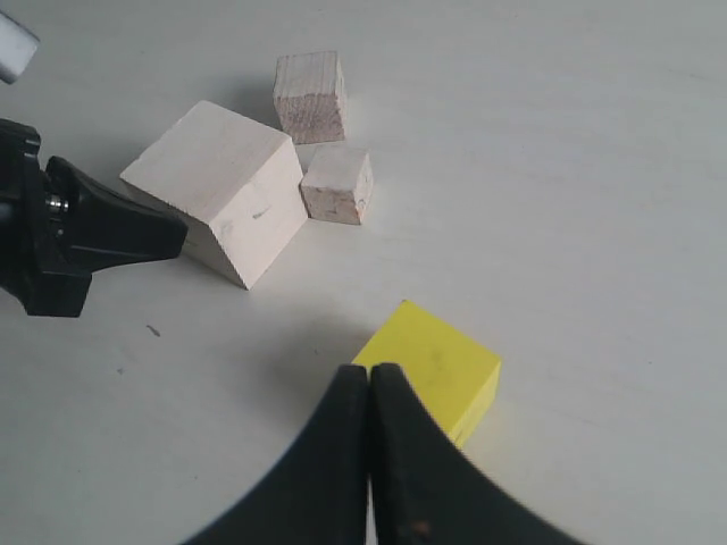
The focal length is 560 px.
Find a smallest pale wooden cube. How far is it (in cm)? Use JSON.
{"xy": [336, 187], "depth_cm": 38.0}
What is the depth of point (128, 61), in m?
0.555
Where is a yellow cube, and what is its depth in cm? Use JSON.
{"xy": [452, 374], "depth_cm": 27.5}
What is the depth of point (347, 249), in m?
0.399
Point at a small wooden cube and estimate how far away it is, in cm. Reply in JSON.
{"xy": [309, 93], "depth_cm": 41.8}
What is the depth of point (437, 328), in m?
0.289
